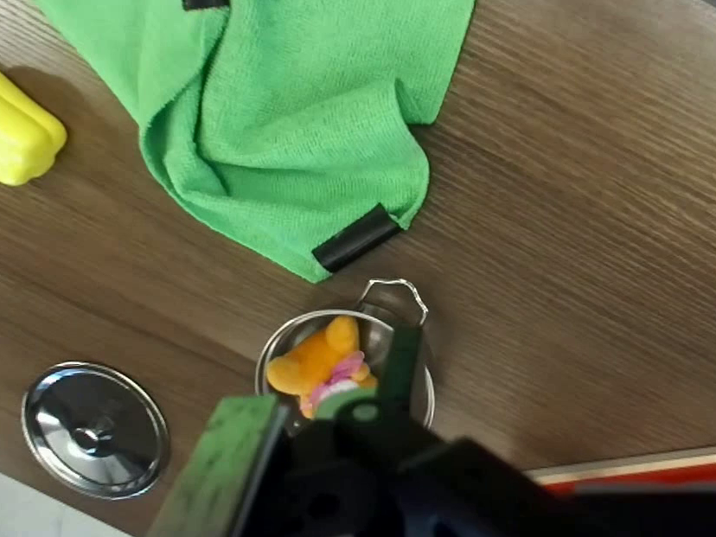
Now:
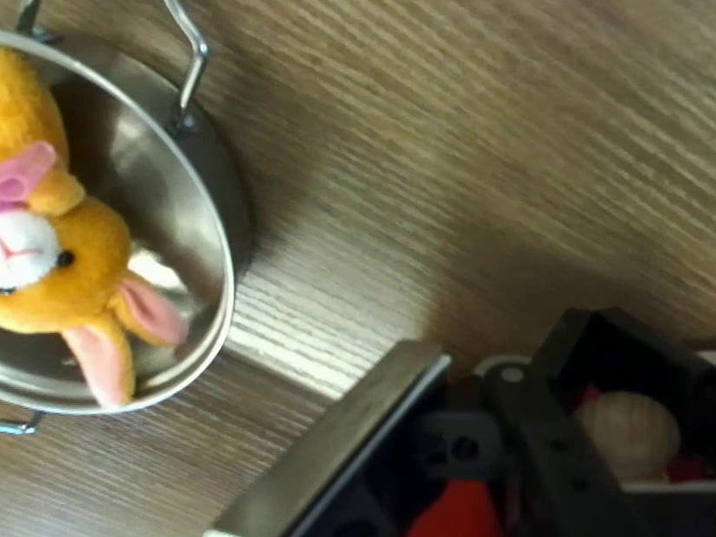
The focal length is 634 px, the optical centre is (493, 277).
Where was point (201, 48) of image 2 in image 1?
[416, 304]
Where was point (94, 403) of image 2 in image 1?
hidden
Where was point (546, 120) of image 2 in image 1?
[569, 324]
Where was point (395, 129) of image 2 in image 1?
[499, 331]
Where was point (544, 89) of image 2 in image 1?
[566, 311]
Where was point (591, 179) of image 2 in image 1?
[593, 349]
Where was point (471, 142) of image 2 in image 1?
[535, 335]
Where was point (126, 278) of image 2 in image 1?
hidden
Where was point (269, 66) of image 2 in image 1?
[443, 308]
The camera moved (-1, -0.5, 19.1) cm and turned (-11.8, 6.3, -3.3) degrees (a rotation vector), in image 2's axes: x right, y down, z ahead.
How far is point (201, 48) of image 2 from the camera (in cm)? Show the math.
Match in image 1: (416, 304)
Lens distortion: small
With the camera's turn undone = (416, 304) rotated by (11.8, -6.3, 3.3) degrees = (345, 165)
Disparity in x = 345 − 201 = 144 px
Pixels from centre = 345 − 493 = -148 px
Depth = (focal length × move right − pixels from centre × move ahead) ÷ disparity = (634 × (-1) − (-148) × 19.1) ÷ 144 = (-634 − (-2826.8)) ÷ 144 = 2192.8 ÷ 144 = 15.2 cm
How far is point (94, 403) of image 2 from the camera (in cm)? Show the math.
Match in image 1: hidden, so can't triangulate
Depth ≈ 17.3 cm
